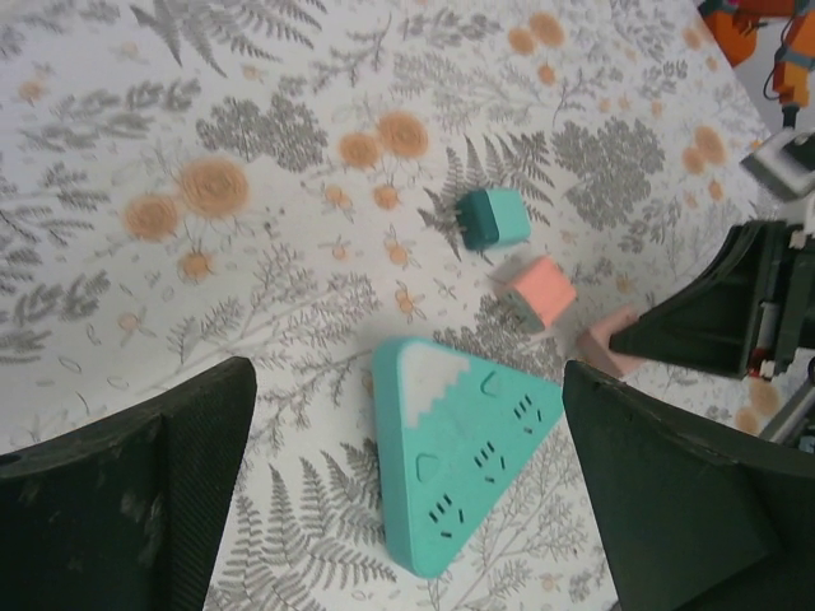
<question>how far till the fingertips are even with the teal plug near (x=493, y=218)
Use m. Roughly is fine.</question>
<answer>Roughly 0.20m</answer>
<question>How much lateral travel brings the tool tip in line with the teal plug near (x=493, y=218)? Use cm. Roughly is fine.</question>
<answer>6cm to the right</answer>
